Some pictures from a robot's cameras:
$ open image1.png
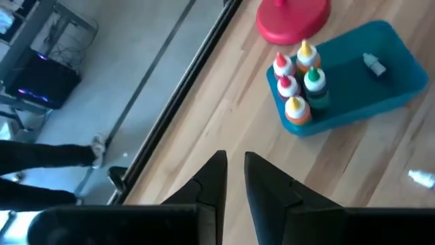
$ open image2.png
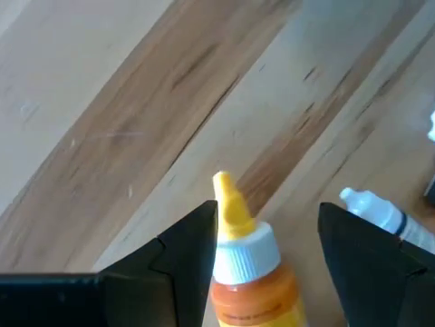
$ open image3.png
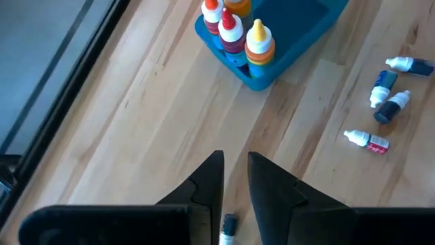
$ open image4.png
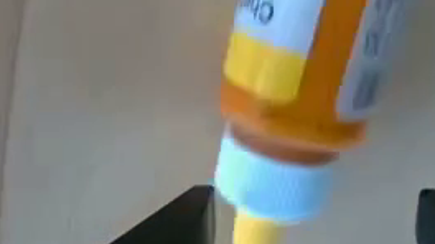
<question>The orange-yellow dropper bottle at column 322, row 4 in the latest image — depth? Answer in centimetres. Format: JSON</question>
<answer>{"estimate_cm": 10.0}</answer>
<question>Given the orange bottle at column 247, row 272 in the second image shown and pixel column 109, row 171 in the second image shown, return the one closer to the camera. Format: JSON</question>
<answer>{"estimate": "orange bottle at column 247, row 272 in the second image shown"}</answer>
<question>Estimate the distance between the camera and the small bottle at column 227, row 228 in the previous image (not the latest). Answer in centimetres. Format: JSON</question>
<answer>{"estimate_cm": 28.5}</answer>
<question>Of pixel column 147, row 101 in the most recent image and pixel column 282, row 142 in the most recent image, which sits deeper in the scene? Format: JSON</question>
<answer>{"estimate": "pixel column 147, row 101 in the most recent image"}</answer>
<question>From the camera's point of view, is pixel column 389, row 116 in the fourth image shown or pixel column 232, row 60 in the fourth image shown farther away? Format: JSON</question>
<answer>{"estimate": "pixel column 389, row 116 in the fourth image shown"}</answer>
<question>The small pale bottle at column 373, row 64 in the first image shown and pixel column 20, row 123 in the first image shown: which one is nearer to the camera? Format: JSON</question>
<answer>{"estimate": "small pale bottle at column 373, row 64 in the first image shown"}</answer>
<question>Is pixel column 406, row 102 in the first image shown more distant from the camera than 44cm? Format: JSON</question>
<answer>{"estimate": false}</answer>
